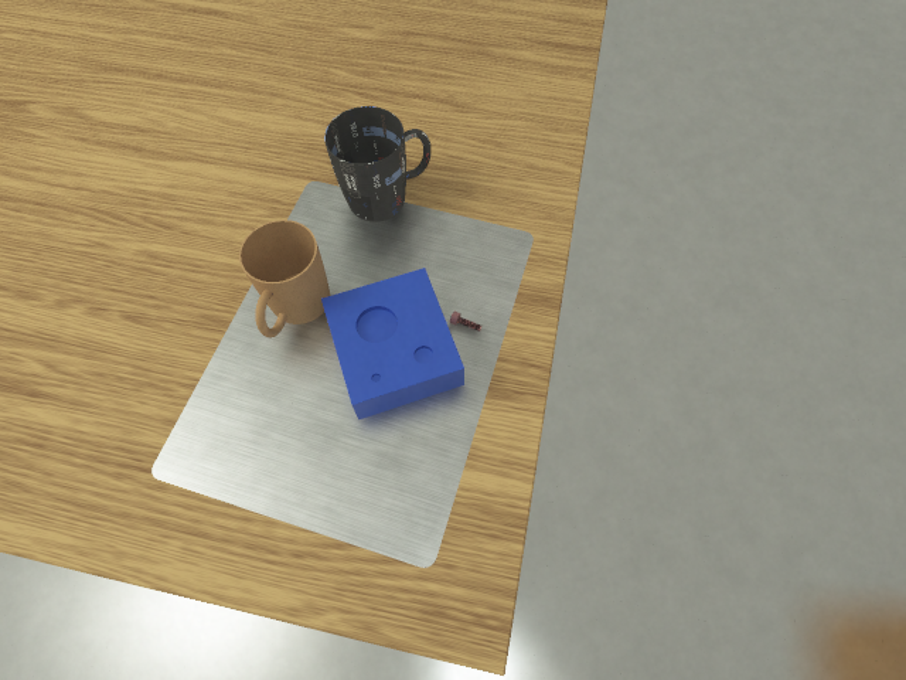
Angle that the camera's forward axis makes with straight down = 27 deg
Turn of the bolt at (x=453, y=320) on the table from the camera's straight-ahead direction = 64 deg
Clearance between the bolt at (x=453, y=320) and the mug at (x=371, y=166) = 164 mm
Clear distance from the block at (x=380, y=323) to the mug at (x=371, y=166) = 110 mm
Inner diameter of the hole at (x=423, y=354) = 21 mm
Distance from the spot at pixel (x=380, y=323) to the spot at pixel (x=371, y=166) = 177 mm
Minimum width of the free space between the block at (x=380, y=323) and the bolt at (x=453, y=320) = 10 mm
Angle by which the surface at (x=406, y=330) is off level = 0 deg
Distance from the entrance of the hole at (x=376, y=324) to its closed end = 8 mm
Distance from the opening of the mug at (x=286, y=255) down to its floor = 95 mm
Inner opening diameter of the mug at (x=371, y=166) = 89 mm
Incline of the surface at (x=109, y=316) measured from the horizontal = 0 deg
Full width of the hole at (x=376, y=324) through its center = 45 mm
